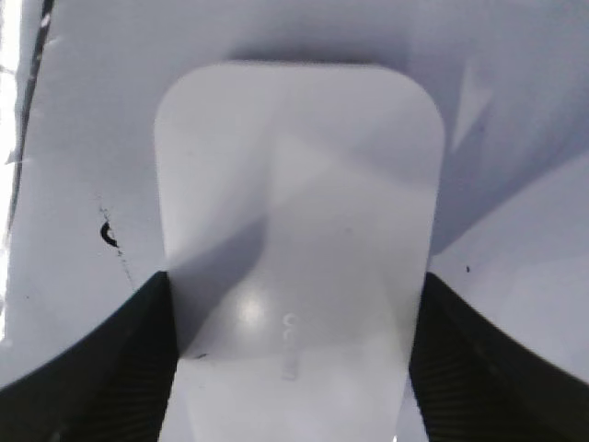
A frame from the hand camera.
**Question:** Say the depth of the point at x=281, y=304. In inches, please. No need to be exact.
**Answer:** The point at x=281, y=304 has a depth from the camera of 4 inches.

**Question:** I'd like the distance from the camera to the point at x=325, y=110. In inches, please. No need to be exact.
**Answer:** The point at x=325, y=110 has a depth from the camera of 4 inches.

**Question:** Can you tell how far the point at x=144, y=60 is from the camera? In inches, please. No need to be exact.
**Answer:** Relative to the camera, the point at x=144, y=60 sits at a depth of 5 inches.

**Question:** Which is at a greater distance from the camera, the point at x=315, y=413 or the point at x=448, y=350?
**Answer:** Between the point at x=315, y=413 and the point at x=448, y=350, the more distant from the lens is the point at x=315, y=413.

**Question:** Give me the depth of the point at x=323, y=17. In inches, please. No need to be exact.
**Answer:** From the viewpoint of this photo, the point at x=323, y=17 is 4 inches away.

**Question:** what depth is the point at x=37, y=156 at
In inches, please. No need to be exact.
**Answer:** Seen from the camera, the point at x=37, y=156 lies at a depth of 5 inches.

